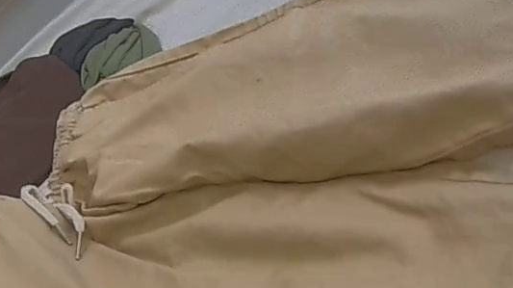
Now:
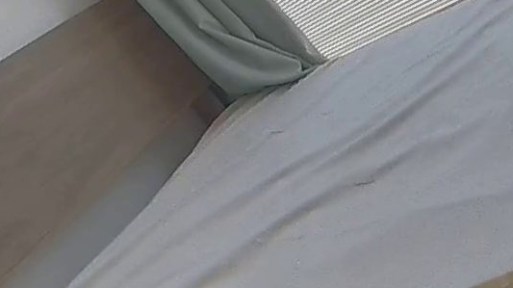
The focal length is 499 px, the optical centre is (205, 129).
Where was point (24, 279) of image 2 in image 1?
[0, 29]
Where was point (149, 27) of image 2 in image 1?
out of view
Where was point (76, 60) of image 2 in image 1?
out of view
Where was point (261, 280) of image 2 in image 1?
out of view
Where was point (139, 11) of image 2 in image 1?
out of view
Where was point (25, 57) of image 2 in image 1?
out of view
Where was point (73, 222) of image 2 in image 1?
out of view
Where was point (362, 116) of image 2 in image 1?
out of view
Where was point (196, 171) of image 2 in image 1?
out of view
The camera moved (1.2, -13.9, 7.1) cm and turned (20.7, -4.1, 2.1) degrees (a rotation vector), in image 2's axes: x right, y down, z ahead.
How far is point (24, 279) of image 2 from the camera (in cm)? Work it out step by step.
Match in image 1: (0, 29)
Lens distortion: too large to triangulate
Estimated depth ~ 102.0 cm
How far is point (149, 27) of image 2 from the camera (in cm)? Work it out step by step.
Match in image 1: out of view, so can't triangulate
Estimated depth ~ 142.3 cm
